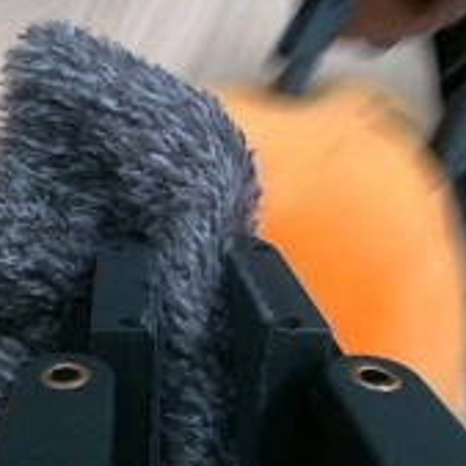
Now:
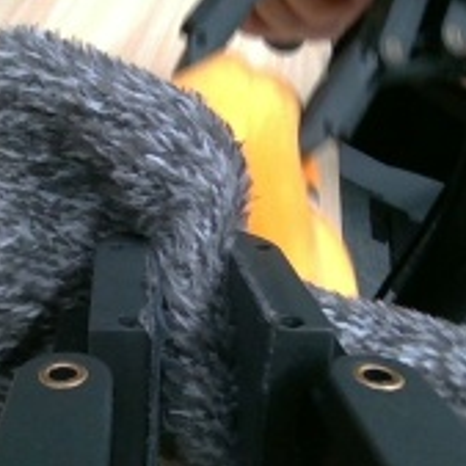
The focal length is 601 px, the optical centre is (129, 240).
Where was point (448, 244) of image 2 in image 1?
out of view
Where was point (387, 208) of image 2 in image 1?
out of view
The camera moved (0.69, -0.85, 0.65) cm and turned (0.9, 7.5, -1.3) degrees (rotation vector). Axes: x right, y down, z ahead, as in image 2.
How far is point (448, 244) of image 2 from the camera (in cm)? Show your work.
Same point in image 1: out of view, so can't triangulate
Depth by eye: about 47.6 cm
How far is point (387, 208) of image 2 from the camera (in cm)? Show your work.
Same point in image 1: out of view, so can't triangulate
Depth by eye: about 157.0 cm
